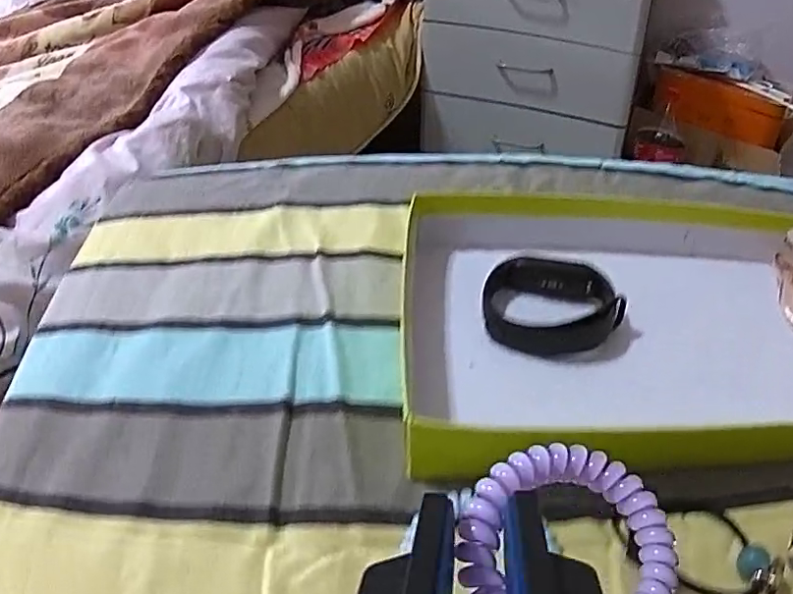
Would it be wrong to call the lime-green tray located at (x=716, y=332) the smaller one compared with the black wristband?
yes
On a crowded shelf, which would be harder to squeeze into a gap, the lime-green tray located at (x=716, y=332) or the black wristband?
the lime-green tray
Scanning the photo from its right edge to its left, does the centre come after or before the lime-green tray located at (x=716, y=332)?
after
